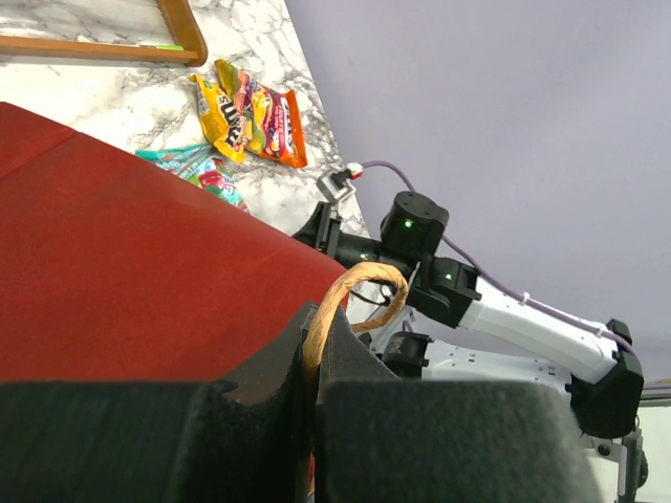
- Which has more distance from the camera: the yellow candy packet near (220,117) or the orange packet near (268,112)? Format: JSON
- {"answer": "orange packet"}
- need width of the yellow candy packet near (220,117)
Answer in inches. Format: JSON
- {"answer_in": 2.0}
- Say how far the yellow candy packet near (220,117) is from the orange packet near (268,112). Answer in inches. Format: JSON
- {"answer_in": 4.4}
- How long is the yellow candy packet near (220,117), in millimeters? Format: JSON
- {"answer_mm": 109}
